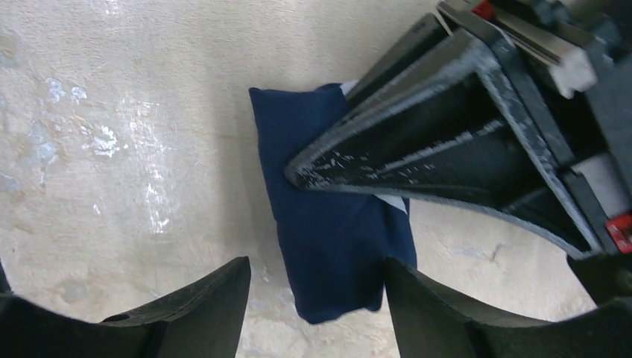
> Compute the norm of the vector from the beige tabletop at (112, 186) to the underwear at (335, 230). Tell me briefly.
Estimated: 0.102 m.
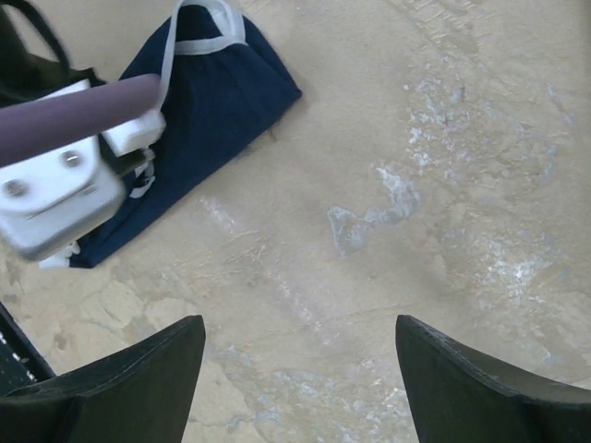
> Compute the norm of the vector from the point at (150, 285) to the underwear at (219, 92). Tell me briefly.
Estimated: 0.143 m.
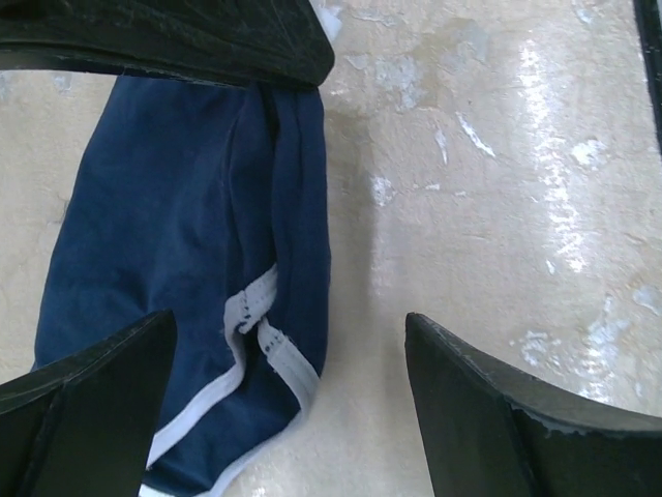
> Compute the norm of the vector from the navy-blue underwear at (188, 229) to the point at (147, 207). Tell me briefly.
Estimated: 0.024 m.
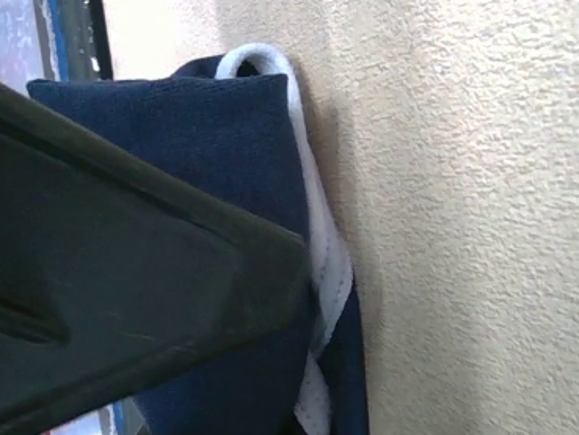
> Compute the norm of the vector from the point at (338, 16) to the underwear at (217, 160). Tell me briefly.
Estimated: 0.030 m.
